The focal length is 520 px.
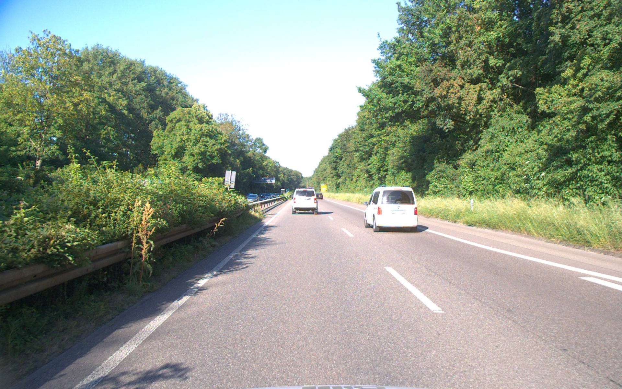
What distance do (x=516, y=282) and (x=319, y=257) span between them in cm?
451

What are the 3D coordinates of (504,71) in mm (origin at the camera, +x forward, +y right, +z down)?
(33199, 11949, -7237)

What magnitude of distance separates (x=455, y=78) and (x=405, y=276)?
28588mm

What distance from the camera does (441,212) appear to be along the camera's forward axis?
104ft

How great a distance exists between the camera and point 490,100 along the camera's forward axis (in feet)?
122

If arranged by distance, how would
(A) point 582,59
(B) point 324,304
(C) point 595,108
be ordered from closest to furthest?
(B) point 324,304, (C) point 595,108, (A) point 582,59

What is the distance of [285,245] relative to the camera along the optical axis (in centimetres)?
1483

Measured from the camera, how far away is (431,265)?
11006 millimetres

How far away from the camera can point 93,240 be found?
6.13 meters

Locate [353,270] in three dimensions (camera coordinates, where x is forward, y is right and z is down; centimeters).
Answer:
(1017, 74, 147)

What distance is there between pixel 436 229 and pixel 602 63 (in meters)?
9.04

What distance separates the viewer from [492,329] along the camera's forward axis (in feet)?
19.5

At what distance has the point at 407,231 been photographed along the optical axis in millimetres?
20578

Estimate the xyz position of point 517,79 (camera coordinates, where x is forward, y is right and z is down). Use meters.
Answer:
(36.99, 14.23, -7.53)

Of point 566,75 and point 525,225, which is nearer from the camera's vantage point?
point 525,225

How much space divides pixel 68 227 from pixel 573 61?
2259cm

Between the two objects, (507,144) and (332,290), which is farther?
(507,144)

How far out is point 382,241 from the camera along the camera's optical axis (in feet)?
53.6

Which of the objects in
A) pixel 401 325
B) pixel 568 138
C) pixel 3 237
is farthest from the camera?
pixel 568 138

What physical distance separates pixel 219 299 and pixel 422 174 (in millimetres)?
46703

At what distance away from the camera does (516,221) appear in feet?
67.8

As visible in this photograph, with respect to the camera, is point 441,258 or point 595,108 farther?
point 595,108

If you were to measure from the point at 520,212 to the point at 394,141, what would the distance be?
38.7 metres
